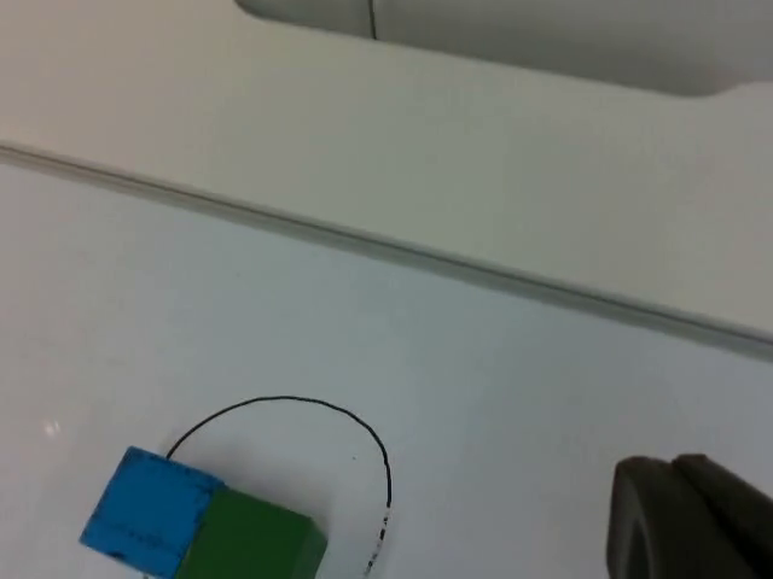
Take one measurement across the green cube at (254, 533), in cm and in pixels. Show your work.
Real size ≈ 5.7 cm
Endpoints: (198, 533), (321, 533)
Apparent size = 321 − 198 = 123 px
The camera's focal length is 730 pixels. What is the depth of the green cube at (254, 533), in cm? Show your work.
Depth = focal length × real size / apparent size = 730 × 5.7 / 123 = 33.8 cm
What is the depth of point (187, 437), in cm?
41.2
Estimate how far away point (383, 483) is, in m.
0.39
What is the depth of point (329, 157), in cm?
50.5
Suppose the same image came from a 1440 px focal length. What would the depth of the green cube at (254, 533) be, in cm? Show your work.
Depth = focal length × real size / apparent size = 1440 × 5.7 / 123 = 66.7 cm
